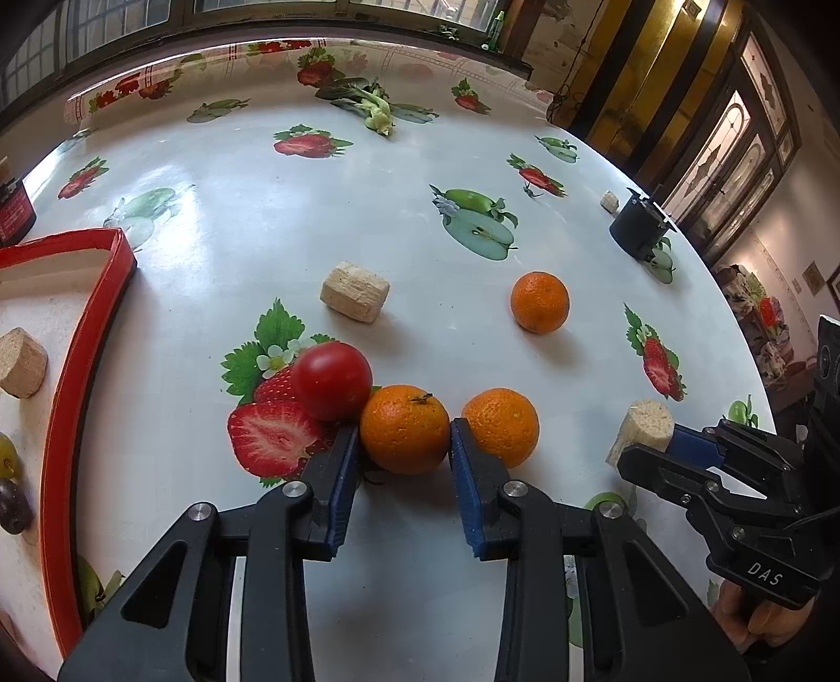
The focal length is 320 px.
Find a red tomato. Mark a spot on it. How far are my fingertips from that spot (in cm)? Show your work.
Where the fingertips would meet: at (402, 428), depth ≈ 13.1 cm
Red tomato: at (331, 375), depth ≈ 11.3 cm
Ahead = object depth - fingertip depth = 11.3 - 13.1 = -1.8 cm
Right of the fingertips ≈ -2.6 cm
Down from the fingertips ≈ -2.4 cm
Straight-line distance = √(ahead² + right² + down²) = √((-1.8)² + (-2.6)² + (-2.4)²) = 4.0 cm
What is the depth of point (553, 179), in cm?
34.5
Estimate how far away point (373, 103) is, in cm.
29.9
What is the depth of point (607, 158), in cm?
96.9
